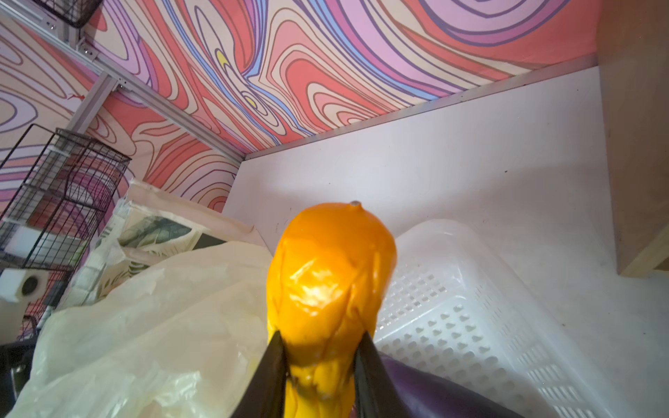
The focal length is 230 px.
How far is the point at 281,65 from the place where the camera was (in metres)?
0.451

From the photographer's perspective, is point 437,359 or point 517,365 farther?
point 437,359

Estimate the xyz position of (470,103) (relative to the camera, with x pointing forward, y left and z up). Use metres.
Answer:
(0.343, -0.220, 0.143)

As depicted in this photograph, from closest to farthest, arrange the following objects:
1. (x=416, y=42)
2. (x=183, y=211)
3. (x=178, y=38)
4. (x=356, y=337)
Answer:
(x=356, y=337), (x=416, y=42), (x=183, y=211), (x=178, y=38)

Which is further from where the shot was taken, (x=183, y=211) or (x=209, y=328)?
(x=183, y=211)

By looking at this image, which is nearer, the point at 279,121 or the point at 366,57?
the point at 366,57

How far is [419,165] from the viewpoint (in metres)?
0.356

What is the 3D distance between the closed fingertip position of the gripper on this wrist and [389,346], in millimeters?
234

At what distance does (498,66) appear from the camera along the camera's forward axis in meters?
0.332

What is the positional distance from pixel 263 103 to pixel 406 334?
53.1 centimetres

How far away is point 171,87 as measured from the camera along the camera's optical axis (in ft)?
2.035

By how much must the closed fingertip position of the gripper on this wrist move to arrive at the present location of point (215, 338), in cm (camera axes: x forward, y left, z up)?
(11.0, 9.1, -5.6)

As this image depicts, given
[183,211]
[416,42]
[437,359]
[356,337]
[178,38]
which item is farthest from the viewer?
[178,38]

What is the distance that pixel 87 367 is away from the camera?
6.97 inches

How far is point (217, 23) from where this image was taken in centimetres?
41.6

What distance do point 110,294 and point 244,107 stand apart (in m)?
0.481

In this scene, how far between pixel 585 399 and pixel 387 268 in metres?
0.156

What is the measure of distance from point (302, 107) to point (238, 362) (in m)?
0.476

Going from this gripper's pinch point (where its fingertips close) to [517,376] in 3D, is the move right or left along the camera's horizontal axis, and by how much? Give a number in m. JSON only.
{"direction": "right", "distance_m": 0.177}

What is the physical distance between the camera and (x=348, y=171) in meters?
0.451

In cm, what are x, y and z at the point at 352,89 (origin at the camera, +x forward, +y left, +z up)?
(44.8, -6.0, 21.3)

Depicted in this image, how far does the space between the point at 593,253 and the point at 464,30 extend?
28.2 cm

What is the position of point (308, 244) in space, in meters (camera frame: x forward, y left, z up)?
(0.074, 0.004, -0.011)

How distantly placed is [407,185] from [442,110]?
0.418ft

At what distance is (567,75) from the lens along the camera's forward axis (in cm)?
27.6

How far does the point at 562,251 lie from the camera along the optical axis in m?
0.221

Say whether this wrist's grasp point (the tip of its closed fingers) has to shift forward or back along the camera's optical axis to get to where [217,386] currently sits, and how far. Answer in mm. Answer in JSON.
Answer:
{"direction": "forward", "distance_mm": 93}
